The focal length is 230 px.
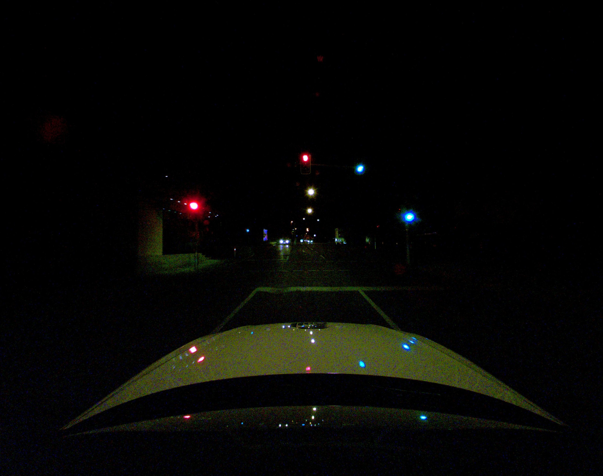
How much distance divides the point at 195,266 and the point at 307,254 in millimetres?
10767

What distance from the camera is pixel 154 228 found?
392 inches

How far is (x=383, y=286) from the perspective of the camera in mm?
6846

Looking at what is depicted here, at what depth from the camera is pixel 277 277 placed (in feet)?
28.1

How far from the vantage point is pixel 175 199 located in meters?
10.0

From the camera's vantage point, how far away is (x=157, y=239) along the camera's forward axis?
1015cm

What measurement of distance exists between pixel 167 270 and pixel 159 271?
1.05 feet

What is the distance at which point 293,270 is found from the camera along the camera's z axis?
10.6 m

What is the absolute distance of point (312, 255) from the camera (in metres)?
19.1

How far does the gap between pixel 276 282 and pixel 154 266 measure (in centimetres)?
617

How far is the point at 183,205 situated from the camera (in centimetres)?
1120

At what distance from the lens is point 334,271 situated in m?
9.96

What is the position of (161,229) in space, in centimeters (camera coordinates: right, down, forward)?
(-667, -30, 1043)

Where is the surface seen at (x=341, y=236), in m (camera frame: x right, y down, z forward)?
(5.44, 0.00, 34.74)

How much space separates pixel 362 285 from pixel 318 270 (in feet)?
11.2

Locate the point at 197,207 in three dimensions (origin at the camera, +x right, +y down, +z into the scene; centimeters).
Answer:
(-522, -140, 1088)

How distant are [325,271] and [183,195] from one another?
8.75 meters
